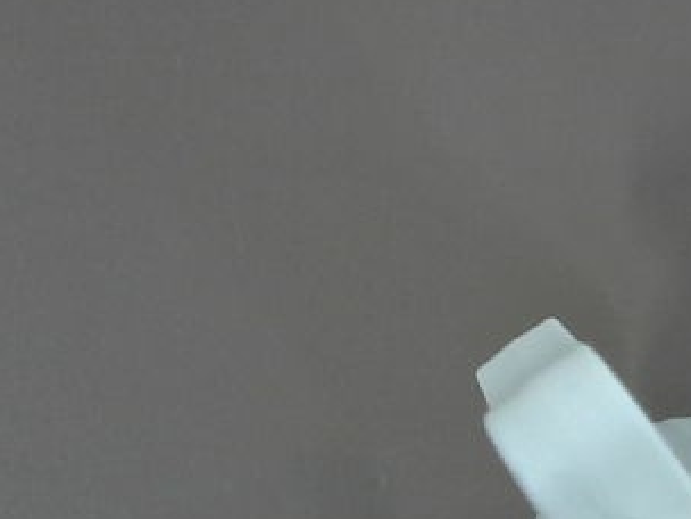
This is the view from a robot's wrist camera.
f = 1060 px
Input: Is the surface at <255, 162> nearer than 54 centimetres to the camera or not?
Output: Yes.
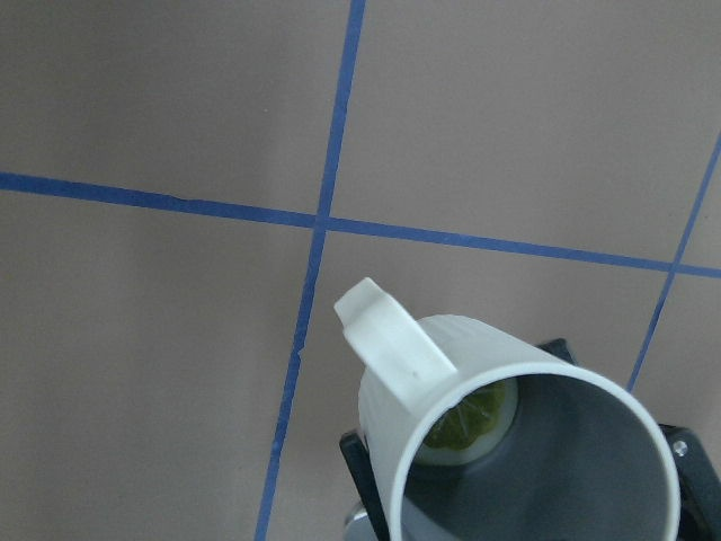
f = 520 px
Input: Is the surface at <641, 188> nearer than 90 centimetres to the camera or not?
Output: Yes.
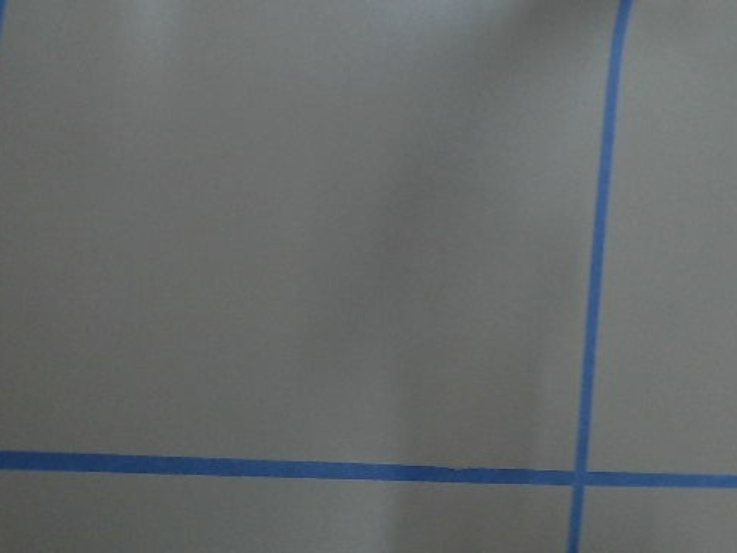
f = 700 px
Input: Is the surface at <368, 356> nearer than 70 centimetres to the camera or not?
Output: Yes.
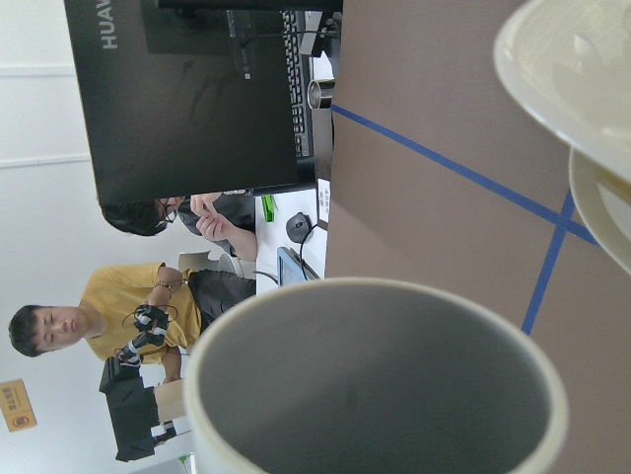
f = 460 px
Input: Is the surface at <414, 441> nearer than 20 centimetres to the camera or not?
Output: Yes.
